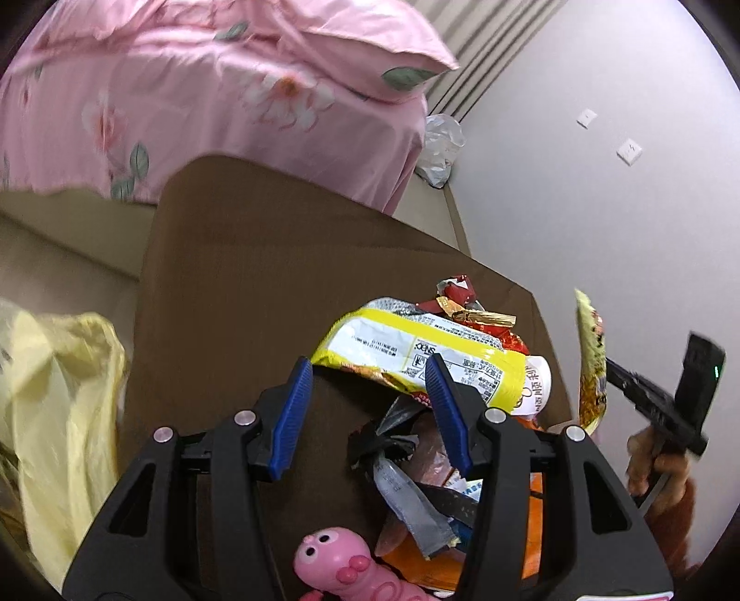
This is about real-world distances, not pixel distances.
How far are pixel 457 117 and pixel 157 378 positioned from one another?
227.9 cm

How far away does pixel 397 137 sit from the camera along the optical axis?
1.004ft

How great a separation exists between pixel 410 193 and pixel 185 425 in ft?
5.03

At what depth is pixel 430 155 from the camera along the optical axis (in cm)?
153.3

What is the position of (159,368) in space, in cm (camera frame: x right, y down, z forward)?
(-10.5, 3.7, 11.2)

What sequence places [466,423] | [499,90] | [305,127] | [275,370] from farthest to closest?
[499,90]
[305,127]
[275,370]
[466,423]

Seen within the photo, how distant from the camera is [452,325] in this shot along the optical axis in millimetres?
163

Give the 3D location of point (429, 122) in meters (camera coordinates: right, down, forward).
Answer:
(0.390, -1.080, 1.507)

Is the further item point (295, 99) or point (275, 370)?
point (295, 99)

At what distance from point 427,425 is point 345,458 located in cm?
5.5

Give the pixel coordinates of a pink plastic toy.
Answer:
[333,564]

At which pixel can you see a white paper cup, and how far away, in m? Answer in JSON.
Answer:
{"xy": [537, 384], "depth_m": 0.159}

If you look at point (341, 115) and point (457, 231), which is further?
point (457, 231)

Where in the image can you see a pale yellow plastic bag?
[60, 407]

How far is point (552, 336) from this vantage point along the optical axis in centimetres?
80.9

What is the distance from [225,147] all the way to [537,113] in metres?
1.50

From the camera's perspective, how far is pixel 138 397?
0.10 meters

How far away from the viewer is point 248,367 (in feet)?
0.47

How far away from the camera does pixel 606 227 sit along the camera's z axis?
26.38 inches

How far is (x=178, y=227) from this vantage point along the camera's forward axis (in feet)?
0.52
